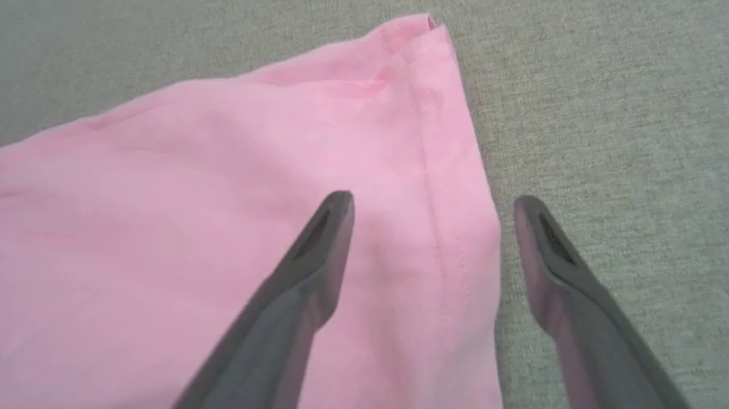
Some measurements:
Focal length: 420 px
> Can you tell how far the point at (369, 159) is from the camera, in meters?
0.148
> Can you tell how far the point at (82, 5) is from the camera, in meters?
0.303
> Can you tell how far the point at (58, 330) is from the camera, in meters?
0.163
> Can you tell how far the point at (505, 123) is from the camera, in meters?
0.144
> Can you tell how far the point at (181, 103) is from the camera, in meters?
0.180
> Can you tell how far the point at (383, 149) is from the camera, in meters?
0.149
